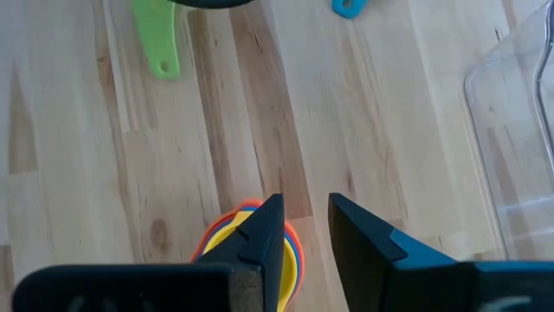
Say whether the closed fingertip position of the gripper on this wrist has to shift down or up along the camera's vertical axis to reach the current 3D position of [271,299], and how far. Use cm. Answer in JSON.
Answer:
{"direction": "down", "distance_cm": 1.8}

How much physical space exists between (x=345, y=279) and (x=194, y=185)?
222 mm

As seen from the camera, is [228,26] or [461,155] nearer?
[461,155]

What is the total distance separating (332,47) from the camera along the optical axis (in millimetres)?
281

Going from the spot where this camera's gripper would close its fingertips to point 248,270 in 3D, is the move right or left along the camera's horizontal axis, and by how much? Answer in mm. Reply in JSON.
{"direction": "left", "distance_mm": 16}

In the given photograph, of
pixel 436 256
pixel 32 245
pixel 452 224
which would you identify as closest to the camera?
pixel 436 256

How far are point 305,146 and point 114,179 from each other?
198 mm

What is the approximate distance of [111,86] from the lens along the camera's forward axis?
0.291 m

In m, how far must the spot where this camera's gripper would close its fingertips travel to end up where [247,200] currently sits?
0.174

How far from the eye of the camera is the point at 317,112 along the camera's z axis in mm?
278

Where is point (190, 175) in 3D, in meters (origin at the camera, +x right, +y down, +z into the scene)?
(-0.091, 0.018, 0.280)

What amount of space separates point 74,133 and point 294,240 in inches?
10.04

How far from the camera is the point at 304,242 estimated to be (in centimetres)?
27.0

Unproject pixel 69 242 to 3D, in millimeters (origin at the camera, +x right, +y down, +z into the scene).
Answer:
(-216, 87, 282)

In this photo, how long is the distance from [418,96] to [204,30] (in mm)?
227

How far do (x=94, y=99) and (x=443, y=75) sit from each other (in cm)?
35.6

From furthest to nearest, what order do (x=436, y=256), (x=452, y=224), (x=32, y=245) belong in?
(x=32, y=245), (x=452, y=224), (x=436, y=256)

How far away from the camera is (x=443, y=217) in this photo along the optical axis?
263 mm

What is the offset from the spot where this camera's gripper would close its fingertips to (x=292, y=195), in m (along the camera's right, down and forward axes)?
(-0.001, 0.019, 0.164)

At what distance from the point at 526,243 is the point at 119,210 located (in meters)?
0.393

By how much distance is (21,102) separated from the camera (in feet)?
0.969

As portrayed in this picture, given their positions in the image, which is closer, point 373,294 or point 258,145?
point 373,294

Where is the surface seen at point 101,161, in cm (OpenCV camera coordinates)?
(-18.6, 0.5, 28.6)

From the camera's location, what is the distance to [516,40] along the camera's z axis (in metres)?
0.271

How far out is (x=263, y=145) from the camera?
27.8cm

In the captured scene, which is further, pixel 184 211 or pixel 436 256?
pixel 184 211

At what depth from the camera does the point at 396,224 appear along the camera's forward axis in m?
0.266
